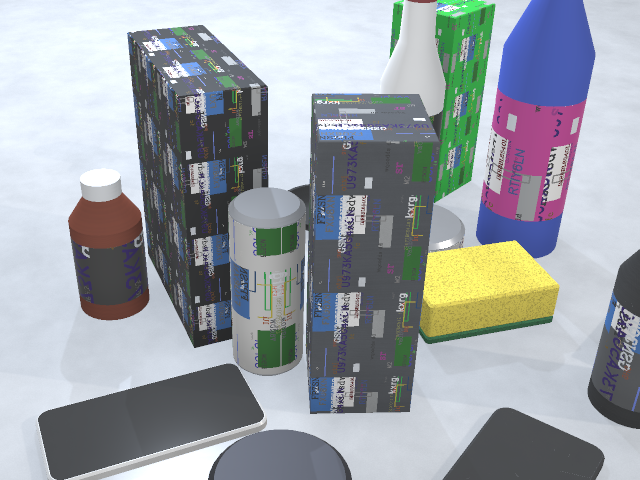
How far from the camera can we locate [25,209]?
0.808m

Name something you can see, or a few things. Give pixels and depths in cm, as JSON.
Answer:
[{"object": "bottle", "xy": [108, 248], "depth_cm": 62.4}, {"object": "phone", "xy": [148, 423], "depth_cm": 54.9}]

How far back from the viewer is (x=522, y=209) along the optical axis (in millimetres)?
730

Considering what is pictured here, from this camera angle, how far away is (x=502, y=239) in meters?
0.752

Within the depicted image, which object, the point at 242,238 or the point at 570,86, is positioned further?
the point at 570,86

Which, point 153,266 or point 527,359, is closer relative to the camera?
point 527,359

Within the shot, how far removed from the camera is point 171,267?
653mm

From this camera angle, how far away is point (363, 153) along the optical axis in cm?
47.0

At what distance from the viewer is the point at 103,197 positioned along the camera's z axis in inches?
24.25

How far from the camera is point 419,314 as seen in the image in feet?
1.746

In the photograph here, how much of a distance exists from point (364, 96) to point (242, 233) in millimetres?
120

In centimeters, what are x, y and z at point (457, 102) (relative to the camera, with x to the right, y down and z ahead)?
(13.5, -13.5, 80.2)

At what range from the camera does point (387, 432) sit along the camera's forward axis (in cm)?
56.0

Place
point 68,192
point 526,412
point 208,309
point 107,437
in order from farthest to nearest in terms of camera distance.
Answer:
point 68,192, point 208,309, point 526,412, point 107,437

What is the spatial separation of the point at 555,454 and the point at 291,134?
0.553m

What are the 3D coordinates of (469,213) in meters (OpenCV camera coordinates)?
(0.151, -0.027, 0.827)

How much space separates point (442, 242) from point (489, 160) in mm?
93

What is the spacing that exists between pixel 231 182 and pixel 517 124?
26.7cm
